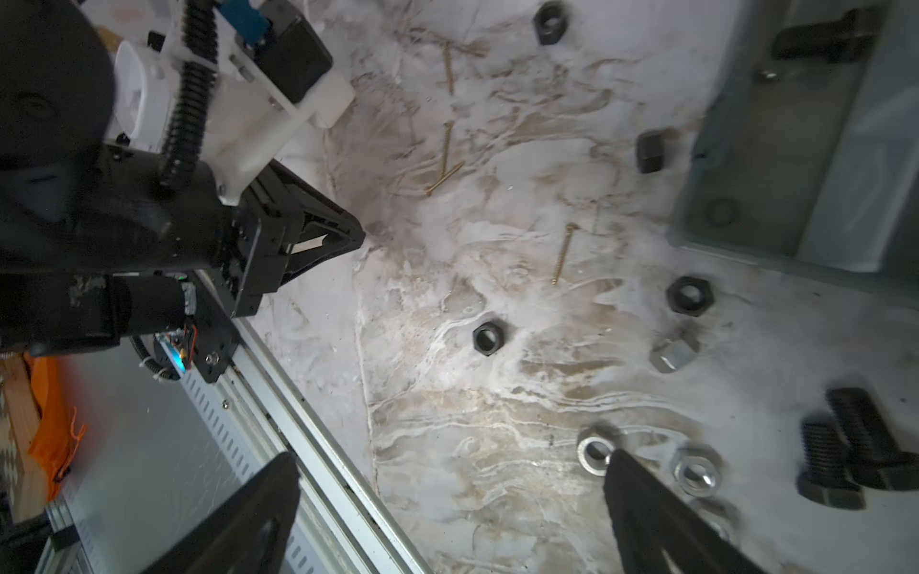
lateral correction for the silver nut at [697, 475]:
Right
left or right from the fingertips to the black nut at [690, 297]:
Right
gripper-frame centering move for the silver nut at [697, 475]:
Right by 14.5cm, down by 9.2cm
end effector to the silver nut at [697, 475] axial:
5.9cm
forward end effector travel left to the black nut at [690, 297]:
10.5cm
